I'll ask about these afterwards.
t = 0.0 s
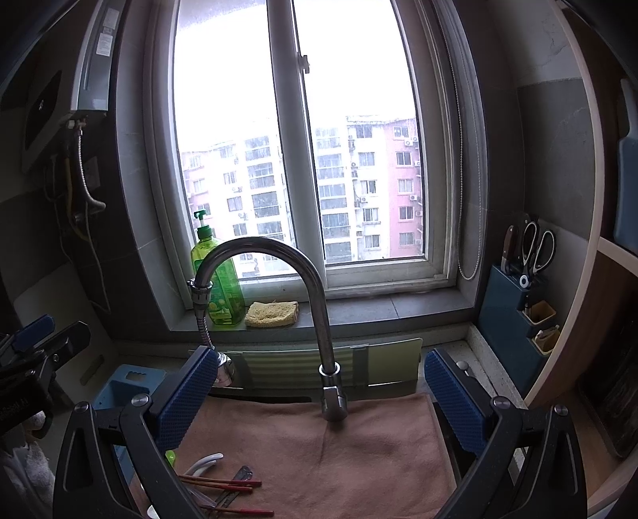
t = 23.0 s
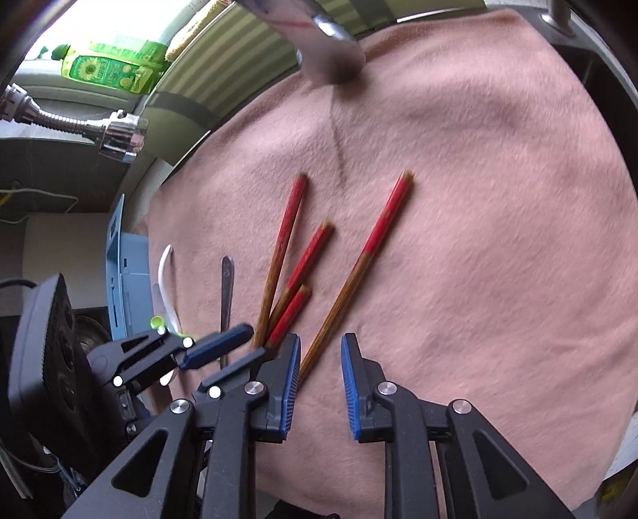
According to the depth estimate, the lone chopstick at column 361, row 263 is 13.0 centimeters from the camera.
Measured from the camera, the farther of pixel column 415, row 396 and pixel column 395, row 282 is pixel column 395, row 282.
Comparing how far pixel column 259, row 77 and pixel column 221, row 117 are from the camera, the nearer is pixel column 259, row 77.
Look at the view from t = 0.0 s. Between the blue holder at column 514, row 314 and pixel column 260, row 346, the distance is 55.7 centimeters.
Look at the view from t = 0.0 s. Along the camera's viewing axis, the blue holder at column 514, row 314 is 36.0 centimeters out.
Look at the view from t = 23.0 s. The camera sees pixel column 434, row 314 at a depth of 11.1 centimeters.
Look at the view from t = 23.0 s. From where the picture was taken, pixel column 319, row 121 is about 14.2 centimeters away.
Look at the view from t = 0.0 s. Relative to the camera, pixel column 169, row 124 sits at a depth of 45.4 centimeters.
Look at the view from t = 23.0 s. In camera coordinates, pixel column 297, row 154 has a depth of 15.2 centimeters.
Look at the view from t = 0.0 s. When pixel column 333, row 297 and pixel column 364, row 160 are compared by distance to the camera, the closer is pixel column 364, row 160.
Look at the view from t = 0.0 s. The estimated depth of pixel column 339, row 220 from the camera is 62.3 centimeters.
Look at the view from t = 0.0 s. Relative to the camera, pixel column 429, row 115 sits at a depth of 47.2 centimeters.
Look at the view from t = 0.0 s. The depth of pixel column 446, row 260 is 61.6 centimeters.
